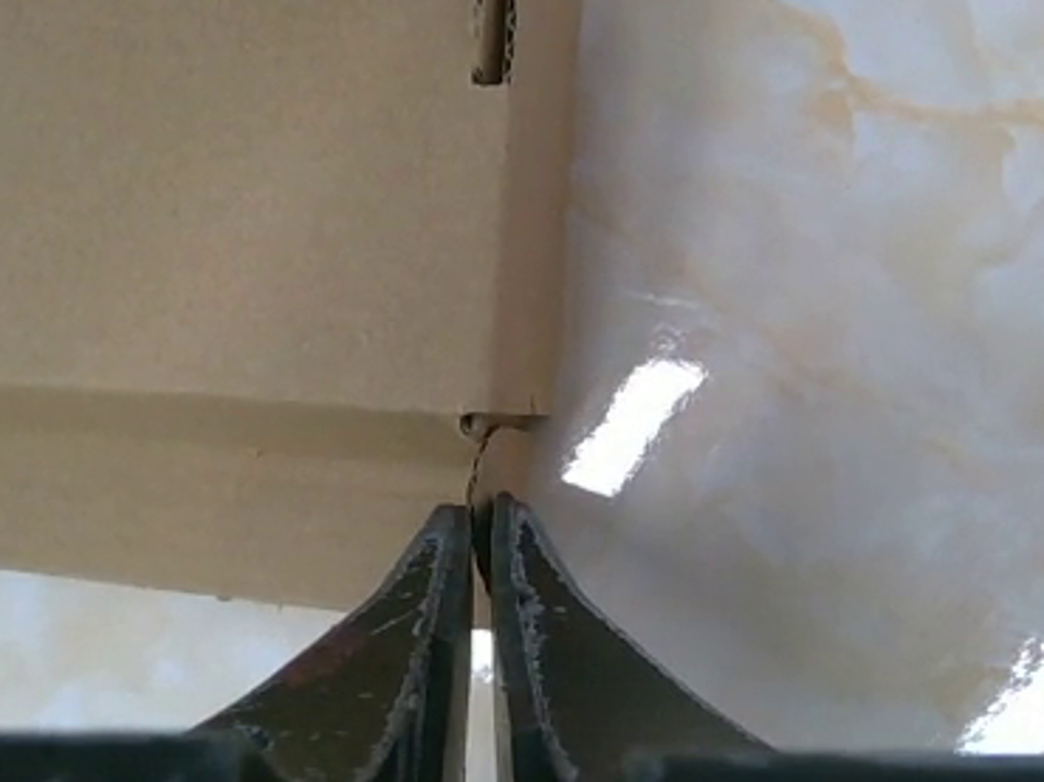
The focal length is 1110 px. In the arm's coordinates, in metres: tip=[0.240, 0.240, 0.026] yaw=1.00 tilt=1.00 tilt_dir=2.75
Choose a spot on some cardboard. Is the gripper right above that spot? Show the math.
Cardboard: pixel (80, 221)
Going straight down, the gripper lands at: (511, 526)
Offset right in the image ≈ -0.055 m
Offset up in the image ≈ 0.042 m
Image right, in the arm's axes = (cos(yaw), sin(yaw)) = (cos(1.00), sin(1.00)) = (0.540, 0.841)
Image up, in the arm's axes = (-sin(yaw), cos(yaw)) = (-0.841, 0.540)
Move = offset right * image right + offset up * image up = -0.055 * (0.540, 0.841) + 0.042 * (-0.841, 0.540) = (-0.065, -0.024) m
New position = tip + move = (0.240, 0.240) + (-0.065, -0.024) = (0.175, 0.216) m
Distance to move = sqrt((-0.065)^2 + (-0.024)^2) = 0.069 m
Lined up (within 0.02 m)? 0.069 >= 0.02, so no
